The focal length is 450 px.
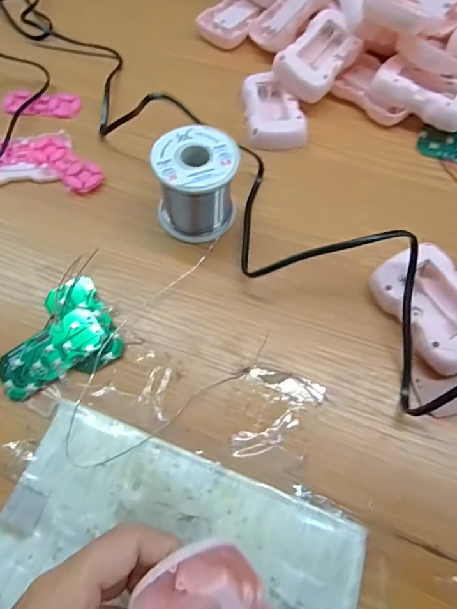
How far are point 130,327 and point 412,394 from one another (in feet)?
0.643

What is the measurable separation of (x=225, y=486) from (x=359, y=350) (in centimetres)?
13.1

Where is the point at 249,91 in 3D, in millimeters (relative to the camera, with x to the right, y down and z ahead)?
(19, -199, 419)

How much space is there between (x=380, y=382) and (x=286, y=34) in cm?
34.7

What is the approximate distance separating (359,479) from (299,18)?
0.412m

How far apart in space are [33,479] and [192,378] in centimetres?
11.5

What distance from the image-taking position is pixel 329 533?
268 mm

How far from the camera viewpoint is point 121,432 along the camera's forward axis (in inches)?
11.28

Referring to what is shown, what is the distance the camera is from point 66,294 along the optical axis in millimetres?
332

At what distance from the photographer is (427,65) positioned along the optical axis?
0.409 metres

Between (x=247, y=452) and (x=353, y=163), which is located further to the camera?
(x=353, y=163)

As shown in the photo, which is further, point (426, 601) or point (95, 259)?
point (95, 259)

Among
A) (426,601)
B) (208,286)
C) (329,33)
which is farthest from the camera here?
(329,33)

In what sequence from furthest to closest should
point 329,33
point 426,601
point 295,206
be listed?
point 329,33 > point 295,206 > point 426,601

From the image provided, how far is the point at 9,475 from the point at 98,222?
0.653ft

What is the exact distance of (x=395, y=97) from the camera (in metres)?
0.405

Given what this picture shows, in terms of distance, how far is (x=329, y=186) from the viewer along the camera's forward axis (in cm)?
39.5

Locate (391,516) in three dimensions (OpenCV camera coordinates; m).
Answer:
(0.094, 0.123, 0.278)

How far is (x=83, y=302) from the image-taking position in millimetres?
327

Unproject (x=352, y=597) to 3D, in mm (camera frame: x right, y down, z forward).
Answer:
(65, 156, 254)

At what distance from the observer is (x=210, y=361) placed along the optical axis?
31.6 centimetres

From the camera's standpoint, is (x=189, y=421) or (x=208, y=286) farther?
(x=208, y=286)

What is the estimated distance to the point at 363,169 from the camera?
40.5cm
